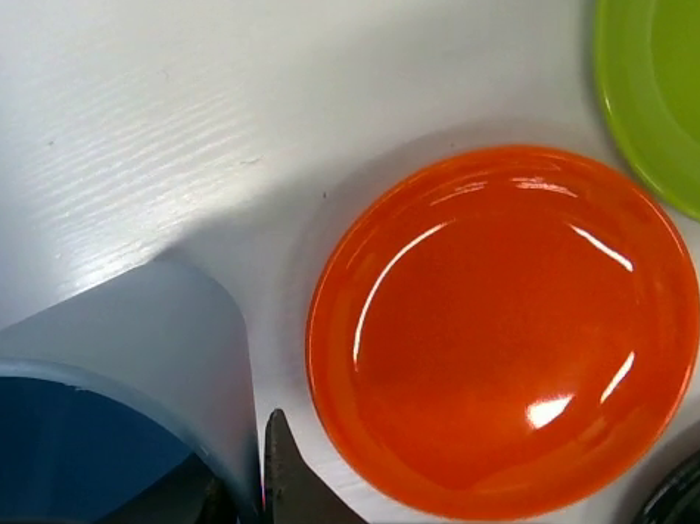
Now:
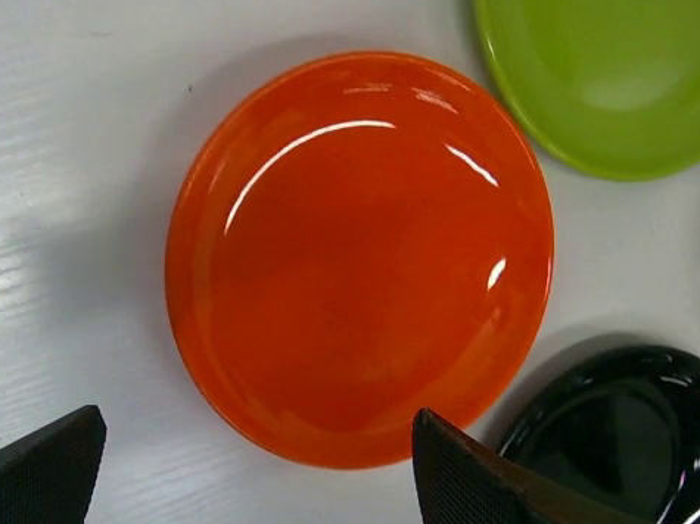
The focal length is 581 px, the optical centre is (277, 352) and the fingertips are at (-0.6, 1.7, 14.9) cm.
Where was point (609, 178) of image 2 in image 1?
out of view
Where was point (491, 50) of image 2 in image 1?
[611, 114]
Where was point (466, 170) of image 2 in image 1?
[595, 253]
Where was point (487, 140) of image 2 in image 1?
[616, 224]
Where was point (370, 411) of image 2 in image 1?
[475, 476]
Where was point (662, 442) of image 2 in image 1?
out of view
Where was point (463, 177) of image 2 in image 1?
[591, 263]
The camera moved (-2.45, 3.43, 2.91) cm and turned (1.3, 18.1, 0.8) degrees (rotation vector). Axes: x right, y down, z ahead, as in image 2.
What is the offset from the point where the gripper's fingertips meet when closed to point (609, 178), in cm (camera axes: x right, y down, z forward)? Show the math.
In image 1: out of view, so can't triangulate
Estimated depth ~ 22.9 cm
Right of the camera ~ 13.3 cm
Down from the camera ~ -7.0 cm
Offset = (right, down, depth) - fingertips = (13.3, -7.0, 22.9) - (-0.6, 1.7, 14.9) = (13.9, -8.7, 8.0) cm
Between the fingers? no
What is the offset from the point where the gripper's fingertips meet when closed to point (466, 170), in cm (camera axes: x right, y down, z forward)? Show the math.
In image 1: (595, 253)
Lens distortion: small
With the camera's turn undone = (595, 253) rotated by (-1.3, -18.1, -0.8) degrees = (384, 274)
Disparity in y = 274 - 170 = 104 px
Pixels from centre = 274 - 352 = -78 px
Depth = (focal length * move down - pixels from centre * move ahead) / disparity = (581 * 3.43 - (-78) * 2.91) / 104 = (1992.83 - (-226.98)) / 104 = 2219.81 / 104 = 21.3 cm
Right of the camera = (x - centre x) * depth / focal length = (466 - 277) * 21.3 / 581 = 6.9 cm
Down from the camera = (y - centre y) * depth / focal length = (170 - 352) * 21.3 / 581 = -6.7 cm
Offset = (right, down, depth) - fingertips = (6.9, -6.7, 21.3) - (-0.6, 1.7, 14.9) = (7.5, -8.4, 6.4) cm
Between the fingers? no
